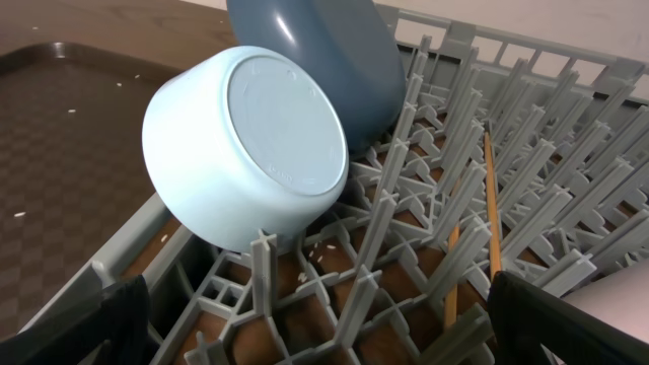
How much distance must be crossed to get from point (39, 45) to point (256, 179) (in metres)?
0.46

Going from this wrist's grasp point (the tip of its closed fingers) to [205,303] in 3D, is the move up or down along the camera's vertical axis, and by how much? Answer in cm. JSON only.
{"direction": "down", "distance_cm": 4.4}

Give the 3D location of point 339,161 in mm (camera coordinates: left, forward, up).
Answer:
(-10, 191, 11)

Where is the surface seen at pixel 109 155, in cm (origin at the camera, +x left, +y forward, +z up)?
(20.0, 30.8, 2.4)

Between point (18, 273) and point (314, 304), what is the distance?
0.20 meters

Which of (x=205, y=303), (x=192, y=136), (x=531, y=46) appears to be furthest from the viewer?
(x=531, y=46)

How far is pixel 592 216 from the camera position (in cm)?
29.7

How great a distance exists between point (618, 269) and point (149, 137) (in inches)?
13.57

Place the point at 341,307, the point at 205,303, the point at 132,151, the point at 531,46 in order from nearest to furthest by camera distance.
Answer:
the point at 205,303 → the point at 341,307 → the point at 132,151 → the point at 531,46

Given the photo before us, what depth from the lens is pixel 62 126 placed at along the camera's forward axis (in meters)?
0.33

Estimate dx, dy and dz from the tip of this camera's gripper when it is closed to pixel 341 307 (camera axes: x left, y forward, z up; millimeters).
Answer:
(-14, 137, -55)

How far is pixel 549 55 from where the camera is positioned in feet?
1.65

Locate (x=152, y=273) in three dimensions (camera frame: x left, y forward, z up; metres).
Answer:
(0.085, 0.164, -0.046)

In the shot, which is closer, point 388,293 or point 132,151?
point 388,293

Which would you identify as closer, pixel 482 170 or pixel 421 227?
pixel 482 170

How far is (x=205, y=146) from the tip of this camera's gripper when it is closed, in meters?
0.09

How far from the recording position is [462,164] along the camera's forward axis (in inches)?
11.00

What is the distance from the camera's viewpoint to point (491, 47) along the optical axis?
0.47 m

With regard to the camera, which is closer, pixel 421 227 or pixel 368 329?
pixel 368 329

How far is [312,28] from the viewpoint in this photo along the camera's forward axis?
0.23 metres

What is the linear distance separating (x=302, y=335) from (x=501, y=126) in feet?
1.04

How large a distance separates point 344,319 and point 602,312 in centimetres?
13.9

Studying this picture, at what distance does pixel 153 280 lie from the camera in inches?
6.40

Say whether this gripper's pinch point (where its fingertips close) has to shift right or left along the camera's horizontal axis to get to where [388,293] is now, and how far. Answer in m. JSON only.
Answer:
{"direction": "right", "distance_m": 0.050}

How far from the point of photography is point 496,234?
27.1 centimetres

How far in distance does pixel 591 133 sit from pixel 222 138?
30.8cm

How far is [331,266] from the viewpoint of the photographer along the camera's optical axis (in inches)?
9.94
